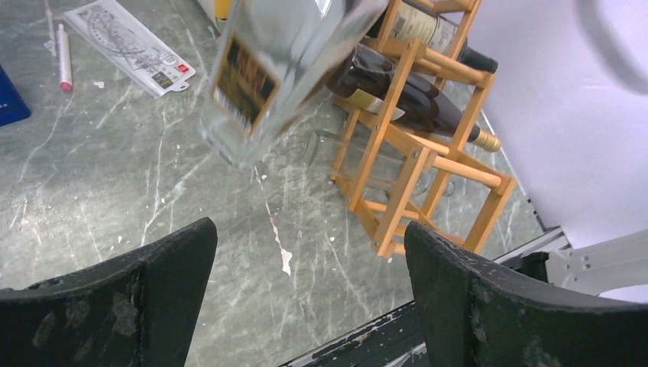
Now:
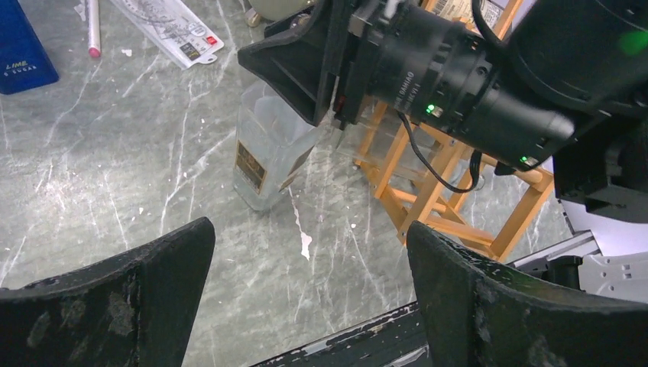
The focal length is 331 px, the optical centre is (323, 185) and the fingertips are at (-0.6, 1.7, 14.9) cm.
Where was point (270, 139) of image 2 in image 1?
[245, 160]
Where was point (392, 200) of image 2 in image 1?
[365, 212]
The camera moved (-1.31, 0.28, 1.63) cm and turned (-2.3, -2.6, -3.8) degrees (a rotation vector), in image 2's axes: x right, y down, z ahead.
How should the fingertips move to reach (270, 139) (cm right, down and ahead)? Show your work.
Same point in image 1: (245, 160)
Lens distortion: small
Corrected for the turn = (245, 160) rotated by (2.3, 2.6, 3.8) degrees = (263, 142)
Shift in x = 263 - 270 = -7 px, too small to triangulate
Depth: about 29.4 cm
Right of the camera = (x - centre x) * depth / focal length = (270 - 323) * 29.4 / 331 = -4.7 cm
Down from the camera = (y - centre y) * depth / focal length = (139 - 185) * 29.4 / 331 = -4.1 cm
From the fingertips = (right, down, depth) - fingertips = (-4.7, -4.1, 29.4) - (-0.6, 1.7, 14.9) = (-4.1, -5.8, 14.5) cm
If I closed now, would that point be between the fingertips? no
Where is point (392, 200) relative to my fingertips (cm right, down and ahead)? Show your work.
Same point in image 1: (365, 212)
Lens distortion: small
Corrected for the turn = (365, 212) rotated by (2.3, 2.6, 3.8) degrees = (379, 202)
Shift in x = 379 - 392 = -13 px
Pixels from centre = 379 - 323 = 56 px
Depth = (focal length * move right - pixels from centre * move ahead) / shift = (331 * (-1.31) - 56 * 1.63) / (-13) = (-433.61 - 91.28) / (-13) = -524.89 / (-13) = 40.4 cm
Right of the camera = (x - centre x) * depth / focal length = (392 - 323) * 40.4 / 331 = 8.4 cm
Down from the camera = (y - centre y) * depth / focal length = (200 - 185) * 40.4 / 331 = 1.8 cm
From the fingertips = (right, down, depth) - fingertips = (8.4, 1.8, 40.4) - (-0.6, 1.7, 14.9) = (9.0, 0.1, 25.5) cm
If I closed now, would that point be between the fingertips? no
